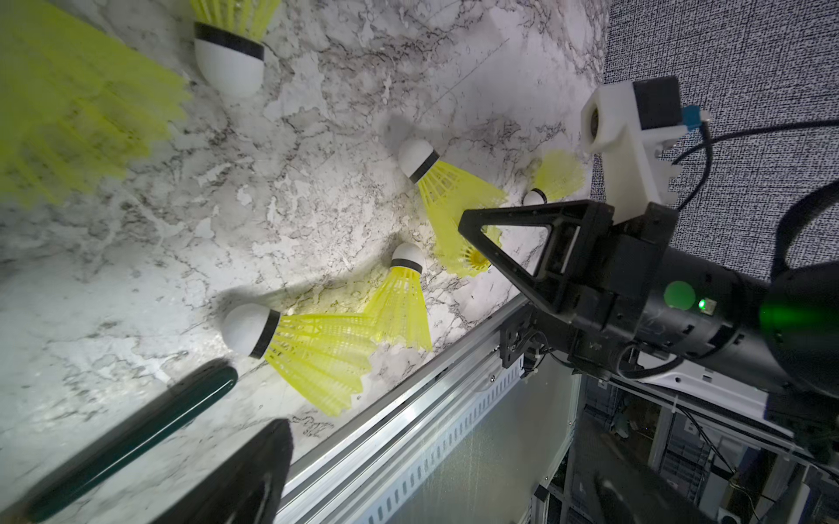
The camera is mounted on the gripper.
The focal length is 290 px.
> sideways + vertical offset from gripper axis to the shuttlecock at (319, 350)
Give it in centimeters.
Left: 6 cm, then down: 3 cm
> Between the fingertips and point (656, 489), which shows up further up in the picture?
The fingertips
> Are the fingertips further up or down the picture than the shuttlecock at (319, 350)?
Down
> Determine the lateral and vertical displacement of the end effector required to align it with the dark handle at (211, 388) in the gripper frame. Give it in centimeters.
Left: 12 cm, then down: 4 cm
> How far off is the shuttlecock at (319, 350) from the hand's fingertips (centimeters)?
9 cm
